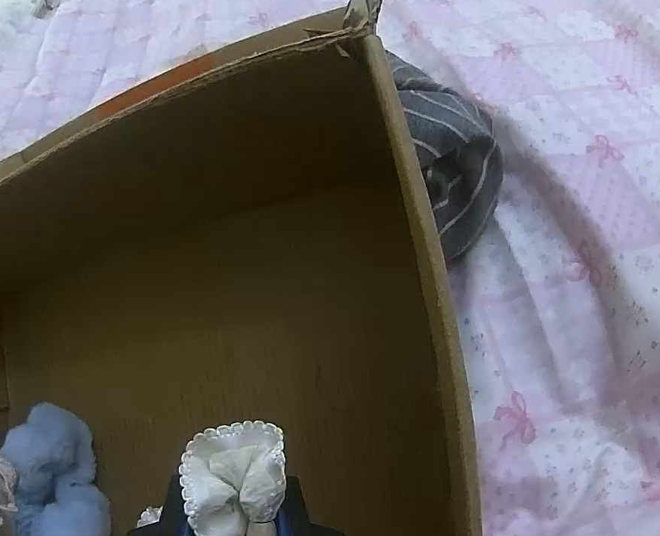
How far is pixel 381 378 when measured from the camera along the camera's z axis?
0.200 meters

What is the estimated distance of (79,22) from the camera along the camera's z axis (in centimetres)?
63.5

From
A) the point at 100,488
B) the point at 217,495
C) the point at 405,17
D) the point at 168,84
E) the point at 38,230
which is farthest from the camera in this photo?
the point at 405,17

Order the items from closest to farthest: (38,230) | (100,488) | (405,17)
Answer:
(38,230), (100,488), (405,17)

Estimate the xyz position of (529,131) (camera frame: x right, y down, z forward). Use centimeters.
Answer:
(12.8, -9.1, 26.8)

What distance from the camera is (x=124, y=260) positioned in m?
0.246

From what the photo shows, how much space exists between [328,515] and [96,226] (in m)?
0.178

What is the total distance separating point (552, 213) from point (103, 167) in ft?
0.741

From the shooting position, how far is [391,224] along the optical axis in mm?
214

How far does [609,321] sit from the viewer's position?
0.204m

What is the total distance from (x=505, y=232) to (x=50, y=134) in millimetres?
339

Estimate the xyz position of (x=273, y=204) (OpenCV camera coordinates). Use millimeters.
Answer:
(-27, -32, 229)

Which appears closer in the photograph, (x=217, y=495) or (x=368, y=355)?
(x=217, y=495)

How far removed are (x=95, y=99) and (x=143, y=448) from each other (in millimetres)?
496

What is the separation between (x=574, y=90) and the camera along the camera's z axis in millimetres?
283

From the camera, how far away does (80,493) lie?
0.652 ft

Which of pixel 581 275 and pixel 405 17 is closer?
pixel 581 275

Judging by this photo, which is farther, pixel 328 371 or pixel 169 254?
pixel 169 254

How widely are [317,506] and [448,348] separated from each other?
0.126 m

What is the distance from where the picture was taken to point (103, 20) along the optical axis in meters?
0.651

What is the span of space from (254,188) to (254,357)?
0.080m

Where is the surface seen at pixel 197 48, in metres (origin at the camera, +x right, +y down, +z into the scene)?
(-0.129, -0.248, 0.458)

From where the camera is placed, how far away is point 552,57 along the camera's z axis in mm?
311
